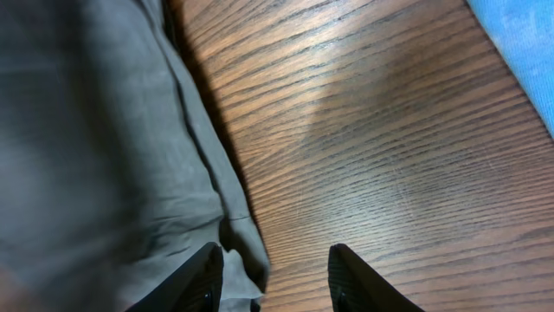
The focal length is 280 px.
- the light blue sheet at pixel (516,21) distance from fingertips (millimetres): 135
- the grey cloth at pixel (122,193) distance from fingertips (millimetres): 175
